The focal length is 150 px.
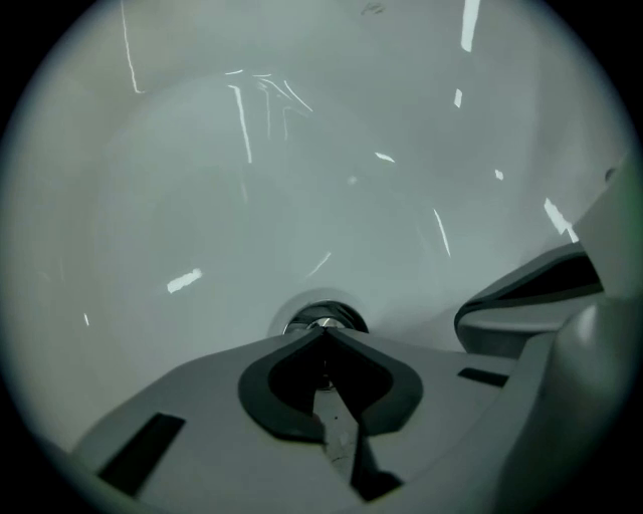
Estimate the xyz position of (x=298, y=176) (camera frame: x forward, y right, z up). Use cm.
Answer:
(14.3, -2.3, 8.1)

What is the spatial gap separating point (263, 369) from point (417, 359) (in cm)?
7.2

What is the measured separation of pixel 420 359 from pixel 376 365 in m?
0.02

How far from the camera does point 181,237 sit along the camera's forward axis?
10.3cm

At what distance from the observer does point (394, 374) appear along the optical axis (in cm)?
5.1

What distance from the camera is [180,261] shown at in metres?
0.10

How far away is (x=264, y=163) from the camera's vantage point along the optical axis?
142 millimetres

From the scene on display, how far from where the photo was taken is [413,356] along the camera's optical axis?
60 millimetres

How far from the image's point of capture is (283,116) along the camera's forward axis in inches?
6.09

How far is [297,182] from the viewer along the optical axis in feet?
0.47

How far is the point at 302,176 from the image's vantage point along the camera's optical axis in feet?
0.47

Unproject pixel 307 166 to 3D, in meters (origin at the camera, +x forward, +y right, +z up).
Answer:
(0.149, -0.015, 0.096)

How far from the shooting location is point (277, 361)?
62 millimetres

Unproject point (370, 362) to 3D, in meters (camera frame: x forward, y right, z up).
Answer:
(0.062, 0.023, -0.052)
